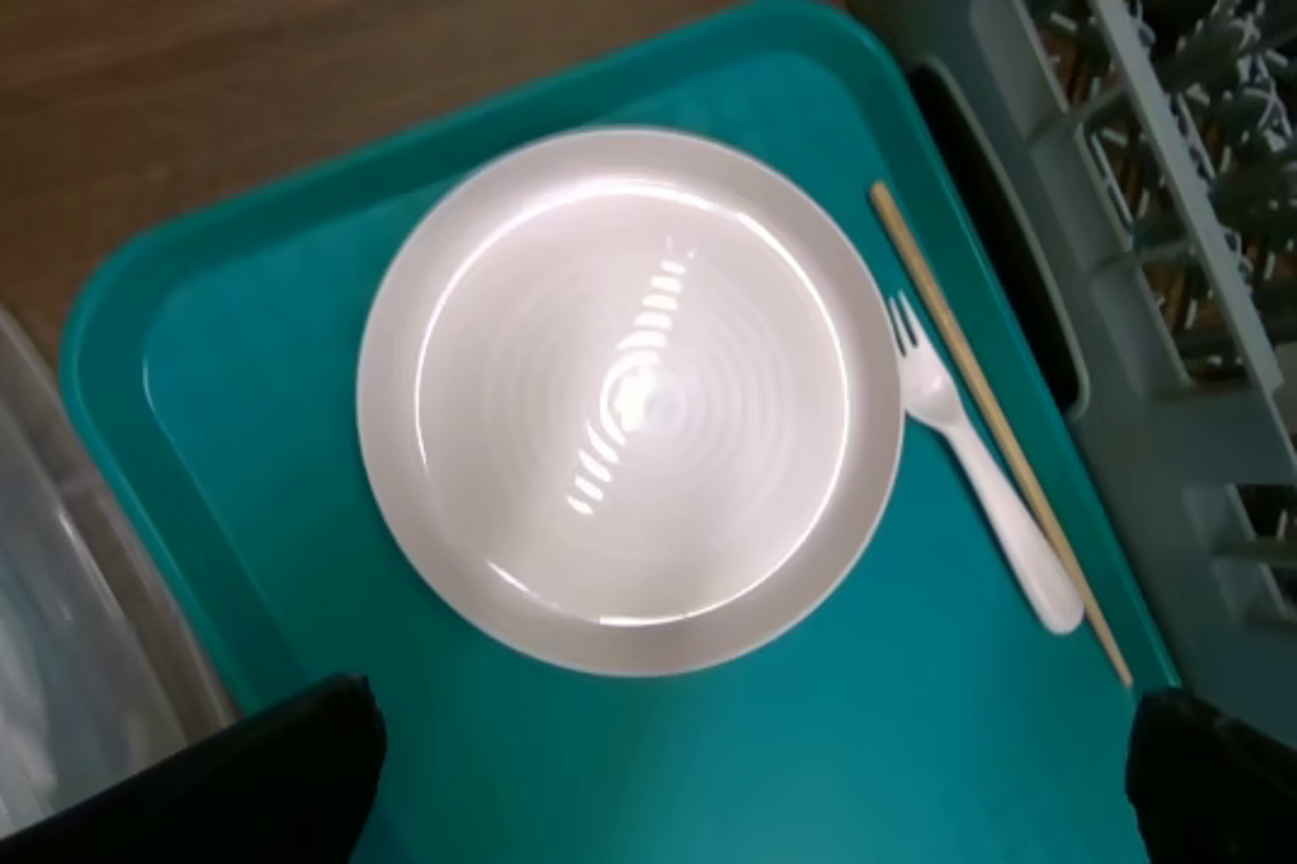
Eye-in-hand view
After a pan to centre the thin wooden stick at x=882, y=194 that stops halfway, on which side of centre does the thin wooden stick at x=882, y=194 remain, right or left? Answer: right
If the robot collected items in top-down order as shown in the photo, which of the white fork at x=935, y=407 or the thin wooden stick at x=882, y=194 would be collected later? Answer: the white fork
